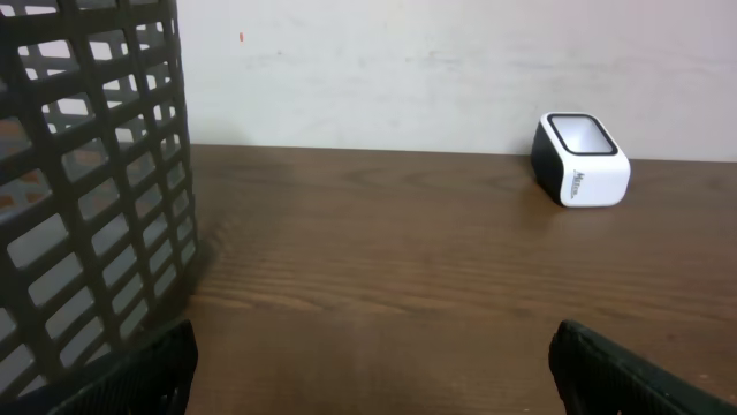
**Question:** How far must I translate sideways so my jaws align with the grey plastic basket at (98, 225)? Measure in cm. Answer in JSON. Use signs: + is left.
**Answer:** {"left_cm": 14.3}

